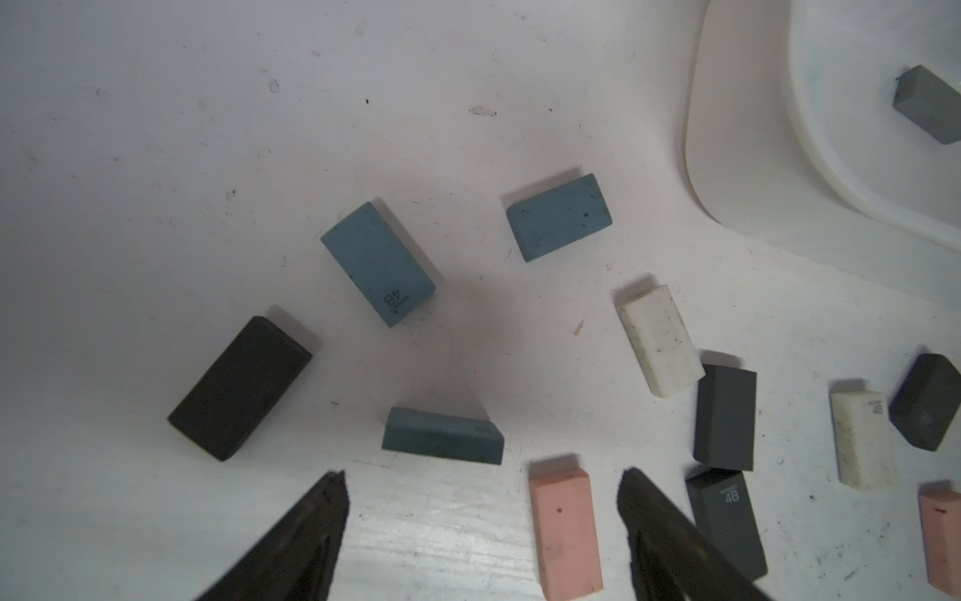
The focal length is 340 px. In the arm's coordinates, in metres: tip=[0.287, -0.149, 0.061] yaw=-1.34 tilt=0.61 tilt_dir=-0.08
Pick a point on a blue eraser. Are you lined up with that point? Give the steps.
Blue eraser: pixel (441, 435)
Where the gripper would land if lowered vertically: (463, 451)
Gap right in the image ≈ -0.007 m
Gap up in the image ≈ 0.006 m
Image right, in the arm's axes = (cos(yaw), sin(yaw)) = (cos(-1.34), sin(-1.34)) = (0.229, -0.973)
Image up, in the arm's axes = (-sin(yaw), cos(yaw)) = (0.973, 0.229)
Move = gap right * image right + gap up * image up = -0.007 * (0.229, -0.973) + 0.006 * (0.973, 0.229) = (0.004, 0.008) m
Goal = tip + move = (0.287, -0.149) + (0.004, 0.008) = (0.291, -0.141) m
Distance to move = sqrt(0.004^2 + 0.008^2) = 0.009 m
Lined up (within 0.02 m)? 0.009 < 0.02, so yes
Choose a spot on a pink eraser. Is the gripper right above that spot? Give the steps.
Pink eraser: pixel (566, 531)
Where the gripper would land if lowered vertically: (463, 451)
Gap right in the image ≈ 0.047 m
Gap up in the image ≈ -0.037 m
Image right, in the arm's axes = (cos(yaw), sin(yaw)) = (cos(-1.34), sin(-1.34)) = (0.229, -0.973)
Image up, in the arm's axes = (-sin(yaw), cos(yaw)) = (0.973, 0.229)
Move = gap right * image right + gap up * image up = 0.047 * (0.229, -0.973) + (-0.037) * (0.973, 0.229) = (-0.025, -0.054) m
Goal = tip + move = (0.287, -0.149) + (-0.025, -0.054) = (0.262, -0.203) m
Distance to move = sqrt((-0.025)^2 + (-0.054)^2) = 0.060 m
Lined up (within 0.02 m)? 0.060 >= 0.02, so no
